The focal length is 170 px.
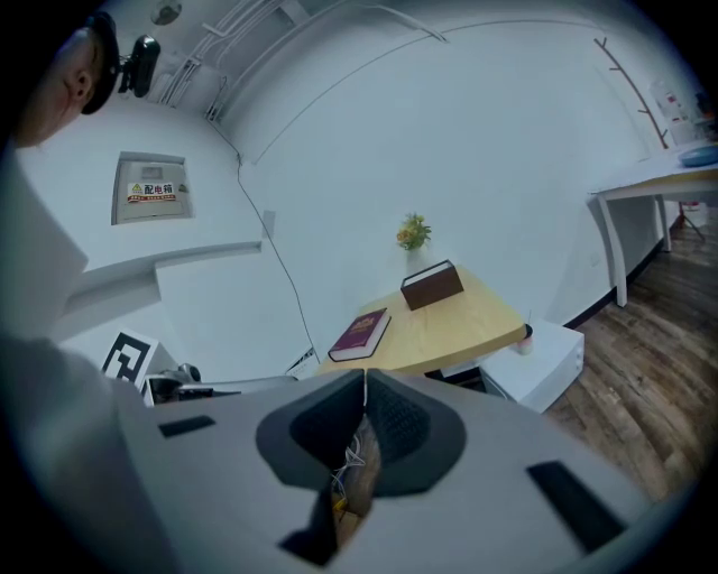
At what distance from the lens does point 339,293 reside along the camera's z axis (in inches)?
40.78

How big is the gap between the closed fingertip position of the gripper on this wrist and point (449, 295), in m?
0.520

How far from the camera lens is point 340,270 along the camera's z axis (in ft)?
3.266

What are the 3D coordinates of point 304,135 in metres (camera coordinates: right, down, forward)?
(-0.368, -0.971, 0.844)

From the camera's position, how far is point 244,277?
89.3 centimetres

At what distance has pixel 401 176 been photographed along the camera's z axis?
759mm

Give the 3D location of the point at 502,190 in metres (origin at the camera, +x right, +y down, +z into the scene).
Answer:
(0.677, -0.464, 0.614)

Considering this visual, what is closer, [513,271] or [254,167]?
[513,271]

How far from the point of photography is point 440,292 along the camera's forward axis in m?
0.536

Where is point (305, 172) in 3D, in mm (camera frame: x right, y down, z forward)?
(-348, -708, 908)

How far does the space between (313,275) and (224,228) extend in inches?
24.84

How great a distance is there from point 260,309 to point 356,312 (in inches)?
22.82

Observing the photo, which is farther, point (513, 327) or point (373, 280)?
point (373, 280)

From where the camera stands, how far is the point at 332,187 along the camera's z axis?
885 mm

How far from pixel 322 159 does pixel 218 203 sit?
714 mm

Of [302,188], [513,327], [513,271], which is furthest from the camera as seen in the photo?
[302,188]

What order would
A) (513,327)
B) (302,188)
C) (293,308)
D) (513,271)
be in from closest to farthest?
(513,327)
(513,271)
(302,188)
(293,308)

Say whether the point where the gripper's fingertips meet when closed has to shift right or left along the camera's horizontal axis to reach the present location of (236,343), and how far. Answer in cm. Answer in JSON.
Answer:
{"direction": "left", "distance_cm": 64.0}

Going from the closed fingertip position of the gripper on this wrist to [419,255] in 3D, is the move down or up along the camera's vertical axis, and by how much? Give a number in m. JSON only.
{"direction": "up", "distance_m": 0.212}

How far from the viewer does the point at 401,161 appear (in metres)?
0.737

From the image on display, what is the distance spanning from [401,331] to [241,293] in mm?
886

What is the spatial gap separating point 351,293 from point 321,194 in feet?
2.030

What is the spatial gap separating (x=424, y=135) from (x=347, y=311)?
1.082 meters

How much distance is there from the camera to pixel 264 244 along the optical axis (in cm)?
105.1

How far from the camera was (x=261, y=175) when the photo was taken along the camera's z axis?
39.77 inches

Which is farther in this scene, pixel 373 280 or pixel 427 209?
pixel 373 280

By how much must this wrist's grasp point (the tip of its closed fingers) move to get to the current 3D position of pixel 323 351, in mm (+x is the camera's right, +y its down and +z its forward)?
(-266, 417, 1045)
